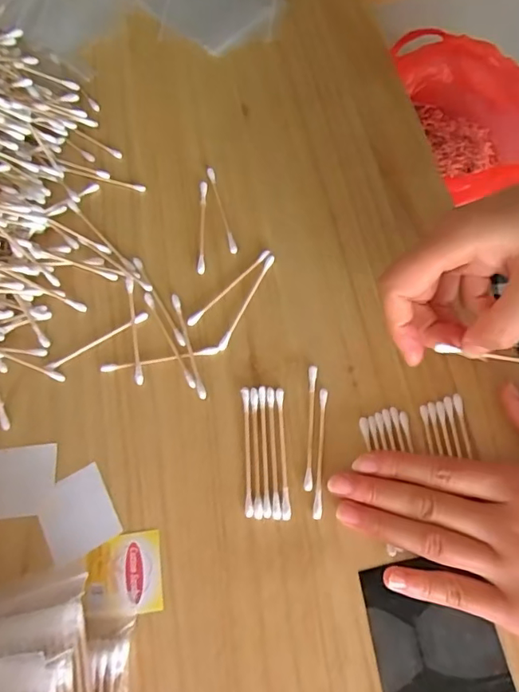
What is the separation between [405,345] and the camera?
26.7cm

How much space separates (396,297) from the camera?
258 mm

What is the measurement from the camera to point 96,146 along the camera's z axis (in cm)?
38.8

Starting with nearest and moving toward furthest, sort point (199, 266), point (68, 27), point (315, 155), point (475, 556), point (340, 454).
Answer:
1. point (475, 556)
2. point (340, 454)
3. point (199, 266)
4. point (315, 155)
5. point (68, 27)

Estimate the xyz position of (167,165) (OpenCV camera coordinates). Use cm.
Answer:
(-6.8, -13.4, 38.1)

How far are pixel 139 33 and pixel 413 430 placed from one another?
0.39 m

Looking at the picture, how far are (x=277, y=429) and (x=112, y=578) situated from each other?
116 millimetres

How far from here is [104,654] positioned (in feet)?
0.88

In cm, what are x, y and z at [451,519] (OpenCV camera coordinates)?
(9.7, 8.7, 27.0)

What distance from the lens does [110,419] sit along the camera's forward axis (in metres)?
0.32

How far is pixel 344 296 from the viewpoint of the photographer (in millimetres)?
335

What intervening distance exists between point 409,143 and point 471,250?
167mm

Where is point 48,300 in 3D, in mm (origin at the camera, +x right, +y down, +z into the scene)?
(-136, -30, 341)

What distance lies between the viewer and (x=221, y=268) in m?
0.35

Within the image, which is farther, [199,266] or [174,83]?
[174,83]

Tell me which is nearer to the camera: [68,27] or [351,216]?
[351,216]

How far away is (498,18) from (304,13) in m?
1.24

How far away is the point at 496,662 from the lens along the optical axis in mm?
266

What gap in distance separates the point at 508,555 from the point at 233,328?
0.624 ft

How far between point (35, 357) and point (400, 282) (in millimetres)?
225

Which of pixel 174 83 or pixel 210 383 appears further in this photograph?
pixel 174 83

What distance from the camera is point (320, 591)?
11.08 inches

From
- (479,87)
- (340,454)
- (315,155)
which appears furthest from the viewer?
(479,87)
